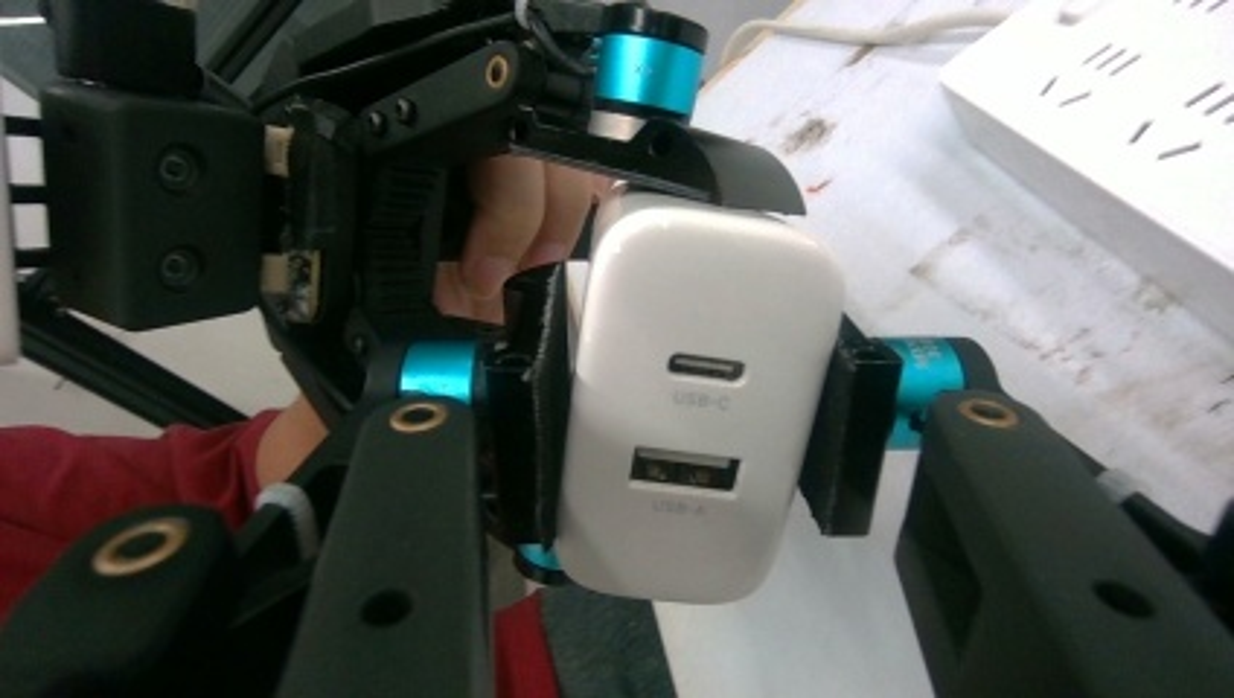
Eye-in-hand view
Q: Suppose a straight sweep across the picture passes the power strip seen at (x=1089, y=91) and then the white charger seen at (x=714, y=298). Does it end on the right or left side?
A: Left.
Q: With a horizontal ruler's zero at the left edge of the photo, which has the smaller reading, the white charger seen at (x=714, y=298) or the power strip seen at (x=1089, y=91)?
A: The white charger.
Q: Would a stick that only spans the distance from the camera to the power strip seen at (x=1089, y=91) be long enough to touch the white charger seen at (x=714, y=298) from the camera?
A: Yes.
Q: Dragging both straight at the camera, does the power strip seen at (x=1089, y=91) reach it before the white charger seen at (x=714, y=298)?
A: No.
